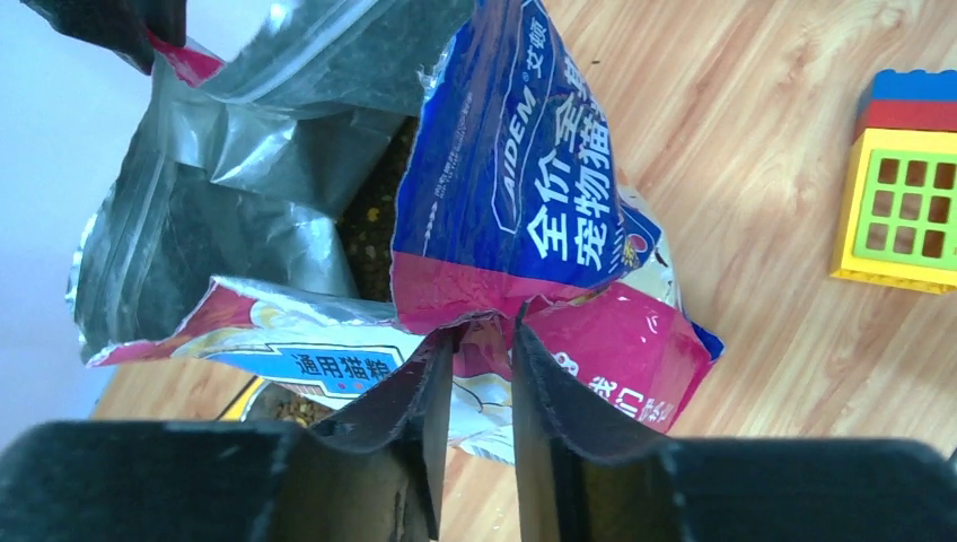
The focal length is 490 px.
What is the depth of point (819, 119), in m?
0.359
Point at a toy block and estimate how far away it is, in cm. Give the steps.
Position in the image: (909, 101)
Opposite edges: (905, 72), (905, 129)
Size in pixels = 129 - 72 = 57 px
Actual size ≈ 3.9 cm
Distance from the camera = focal length × actual size / size in pixels = 490 × 3.9 / 57 = 33.5 cm
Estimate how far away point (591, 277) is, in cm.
17.0
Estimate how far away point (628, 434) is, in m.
0.072
